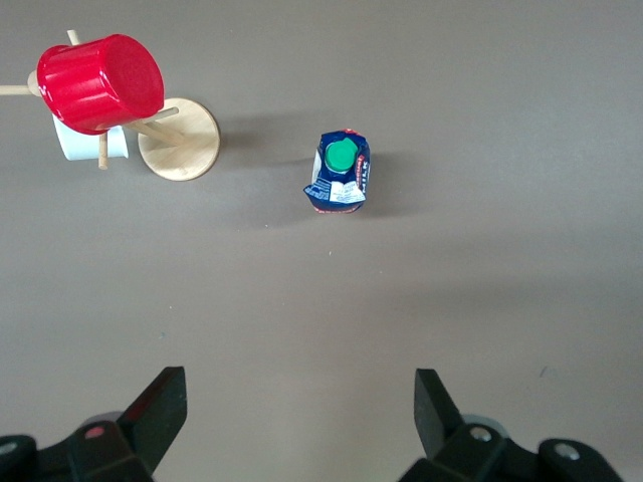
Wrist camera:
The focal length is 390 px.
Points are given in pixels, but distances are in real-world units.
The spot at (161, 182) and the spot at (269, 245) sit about 19.6cm from each other.
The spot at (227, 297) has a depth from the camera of 62.3cm.
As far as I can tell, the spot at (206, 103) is 59.4cm from the camera.
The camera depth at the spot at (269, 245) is 61.3cm.
